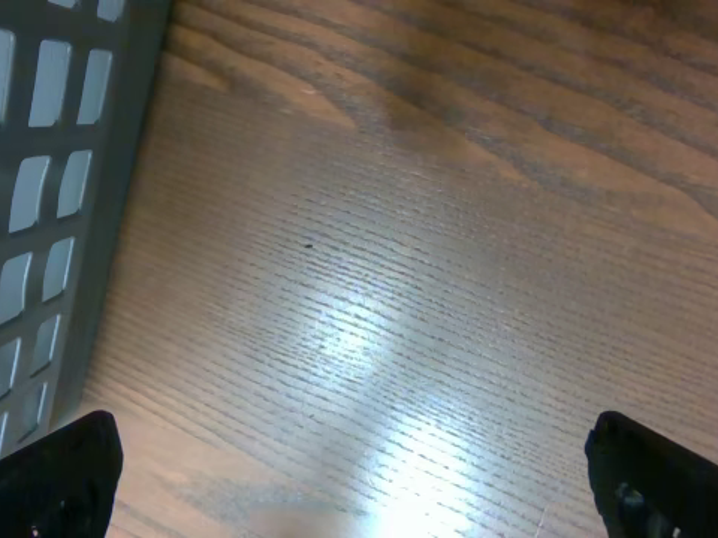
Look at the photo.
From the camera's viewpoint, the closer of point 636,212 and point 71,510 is point 71,510.
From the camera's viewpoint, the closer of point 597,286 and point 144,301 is point 597,286.
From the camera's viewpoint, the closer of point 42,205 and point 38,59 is point 38,59.
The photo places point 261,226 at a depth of 22.3cm.
